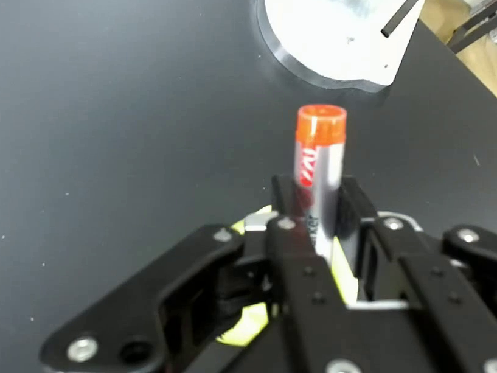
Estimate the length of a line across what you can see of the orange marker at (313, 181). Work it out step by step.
True size ≈ 1.6 cm
Endpoints: (296, 180), (339, 184)
Size in the image = √((339 − 296)² + (184 − 180)²) = 43 px
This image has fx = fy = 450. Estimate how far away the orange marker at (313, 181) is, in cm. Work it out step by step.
Distance from the camera = focal length × true size ÷ size in the image = 450 × 1.6 ÷ 43 = 16.7 cm
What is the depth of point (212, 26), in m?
0.43
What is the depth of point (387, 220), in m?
0.13
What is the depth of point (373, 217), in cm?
13.6
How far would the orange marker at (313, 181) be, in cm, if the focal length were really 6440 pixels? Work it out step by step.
Distance from the camera = focal length × true size ÷ size in the image = 6440 × 1.6 ÷ 43 = 239.6 cm
